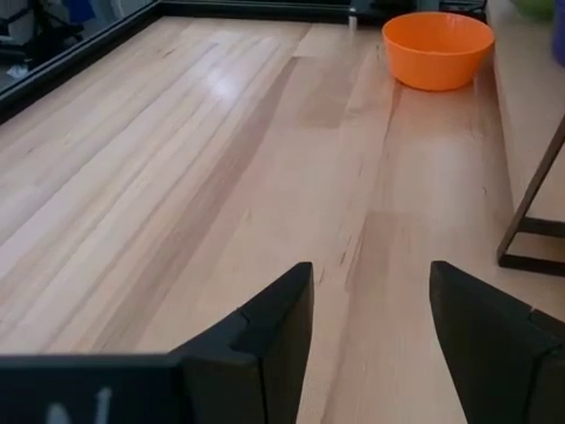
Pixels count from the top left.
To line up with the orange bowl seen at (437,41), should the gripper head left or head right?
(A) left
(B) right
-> (B) right
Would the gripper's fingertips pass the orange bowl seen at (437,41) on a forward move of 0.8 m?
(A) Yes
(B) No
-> (A) Yes
